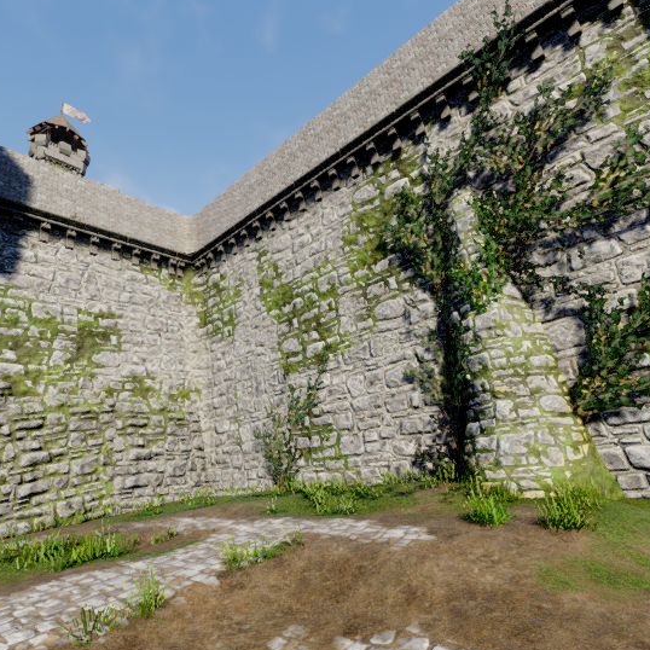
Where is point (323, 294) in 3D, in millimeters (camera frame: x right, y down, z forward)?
(-74, -1294, 16282)

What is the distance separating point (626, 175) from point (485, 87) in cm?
557

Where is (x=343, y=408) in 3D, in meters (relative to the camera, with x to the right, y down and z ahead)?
(0.72, 3.21, 14.75)

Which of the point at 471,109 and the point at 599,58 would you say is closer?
the point at 599,58

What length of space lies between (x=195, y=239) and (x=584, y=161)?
19.0 meters

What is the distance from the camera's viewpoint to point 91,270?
18.7 m

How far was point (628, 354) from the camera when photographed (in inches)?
371

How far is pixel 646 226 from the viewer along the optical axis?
31.4 ft

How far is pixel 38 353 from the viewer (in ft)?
52.7

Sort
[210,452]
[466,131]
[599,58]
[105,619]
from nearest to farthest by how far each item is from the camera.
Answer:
1. [105,619]
2. [599,58]
3. [466,131]
4. [210,452]

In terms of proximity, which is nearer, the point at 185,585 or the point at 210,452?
the point at 185,585

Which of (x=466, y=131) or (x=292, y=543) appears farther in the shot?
(x=466, y=131)

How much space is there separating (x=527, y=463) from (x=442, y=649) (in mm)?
6137

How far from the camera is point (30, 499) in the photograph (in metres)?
13.8

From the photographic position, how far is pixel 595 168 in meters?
10.5

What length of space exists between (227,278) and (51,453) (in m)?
10.9

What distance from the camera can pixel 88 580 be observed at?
24.7 feet

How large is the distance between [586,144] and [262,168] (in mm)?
13883

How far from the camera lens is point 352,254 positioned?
614 inches

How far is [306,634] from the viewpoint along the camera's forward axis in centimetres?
521

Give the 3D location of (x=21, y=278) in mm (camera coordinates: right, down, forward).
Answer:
(-12706, -1942, 16393)

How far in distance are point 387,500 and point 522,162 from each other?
10.8 meters

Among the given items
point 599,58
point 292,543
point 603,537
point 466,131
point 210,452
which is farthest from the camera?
point 210,452
